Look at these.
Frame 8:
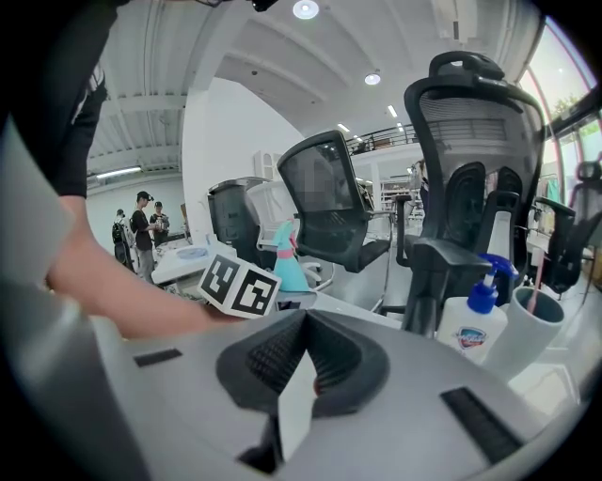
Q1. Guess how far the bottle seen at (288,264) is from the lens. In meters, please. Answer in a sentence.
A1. The distance from the camera to the bottle seen at (288,264) comes out to 0.3 meters.

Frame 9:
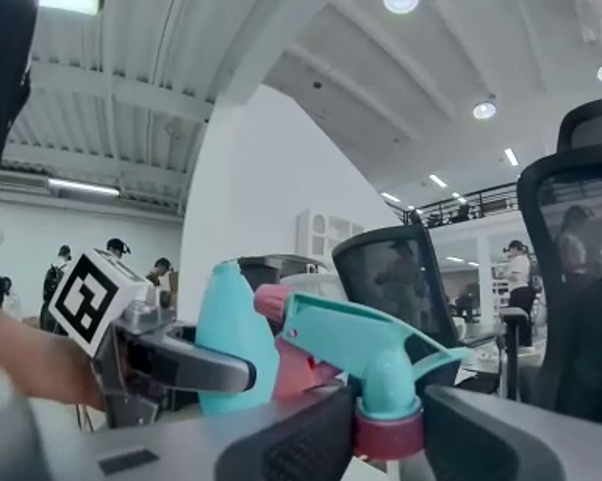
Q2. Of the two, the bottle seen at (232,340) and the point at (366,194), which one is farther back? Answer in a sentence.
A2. Of the bottle seen at (232,340) and the point at (366,194), the camera is farther from the point at (366,194).

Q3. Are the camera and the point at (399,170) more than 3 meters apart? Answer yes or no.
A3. yes

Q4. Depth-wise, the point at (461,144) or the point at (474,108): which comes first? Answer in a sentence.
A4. Measured from the camera, the closer of the point at (461,144) and the point at (474,108) is the point at (474,108).

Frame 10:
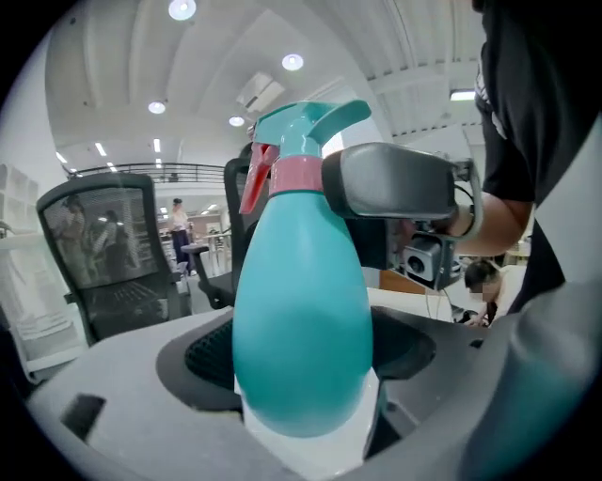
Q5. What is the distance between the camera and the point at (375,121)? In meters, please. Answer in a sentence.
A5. The distance from the camera to the point at (375,121) is 1.8 meters.

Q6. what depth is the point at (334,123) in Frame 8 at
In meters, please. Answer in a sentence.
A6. Relative to the camera, the point at (334,123) in Frame 8 sits at a depth of 4.9 meters.

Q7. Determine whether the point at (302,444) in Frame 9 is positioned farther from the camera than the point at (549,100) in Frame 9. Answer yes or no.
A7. no

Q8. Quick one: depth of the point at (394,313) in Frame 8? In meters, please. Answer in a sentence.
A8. By my estimate, the point at (394,313) in Frame 8 is 0.7 meters from the camera.

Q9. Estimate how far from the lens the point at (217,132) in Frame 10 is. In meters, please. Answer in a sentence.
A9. The distance from the camera to the point at (217,132) in Frame 10 comes out to 4.2 meters.

